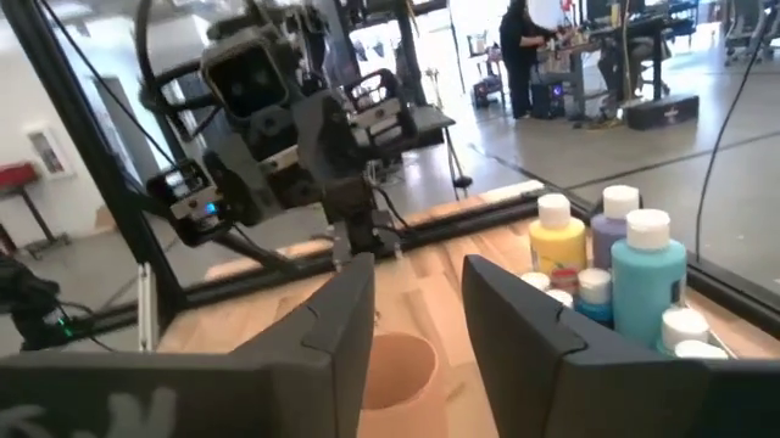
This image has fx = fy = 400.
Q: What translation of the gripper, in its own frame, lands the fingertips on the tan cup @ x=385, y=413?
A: Left 1.1 centimeters, down 13.6 centimeters, forward 8.5 centimeters
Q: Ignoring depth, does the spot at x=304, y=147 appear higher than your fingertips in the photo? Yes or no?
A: Yes
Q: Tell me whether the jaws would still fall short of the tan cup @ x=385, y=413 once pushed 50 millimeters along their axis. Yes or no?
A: Yes
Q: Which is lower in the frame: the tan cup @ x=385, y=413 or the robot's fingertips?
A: The tan cup @ x=385, y=413
